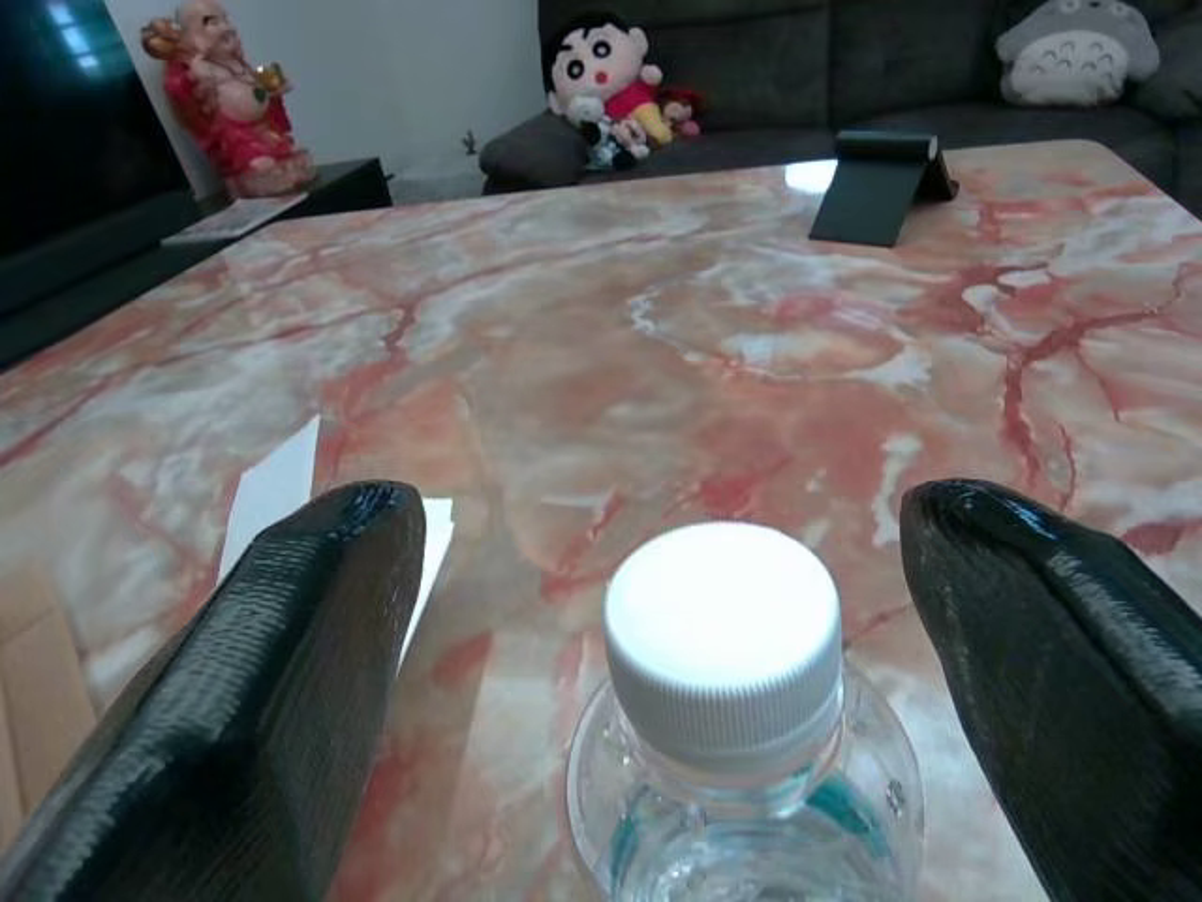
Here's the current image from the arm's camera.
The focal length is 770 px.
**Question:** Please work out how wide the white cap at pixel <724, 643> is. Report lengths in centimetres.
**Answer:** 2.6

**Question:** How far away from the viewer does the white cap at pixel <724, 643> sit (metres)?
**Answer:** 0.086

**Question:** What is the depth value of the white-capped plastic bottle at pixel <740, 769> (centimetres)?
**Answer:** 9.1

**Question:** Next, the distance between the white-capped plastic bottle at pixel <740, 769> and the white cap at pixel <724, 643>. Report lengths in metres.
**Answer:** 0.017

